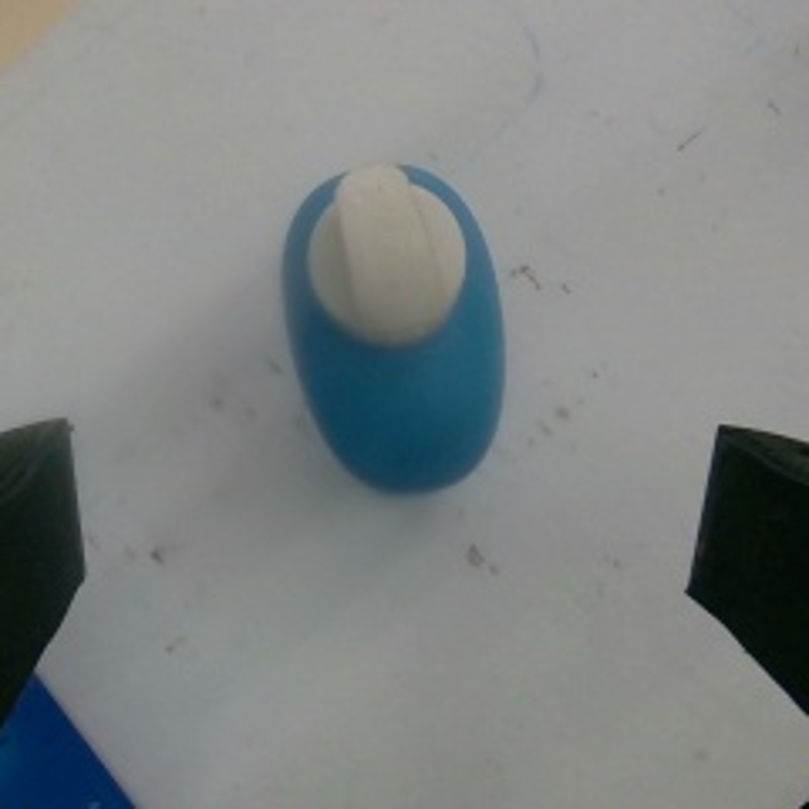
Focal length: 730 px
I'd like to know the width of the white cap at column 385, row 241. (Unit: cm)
3.1
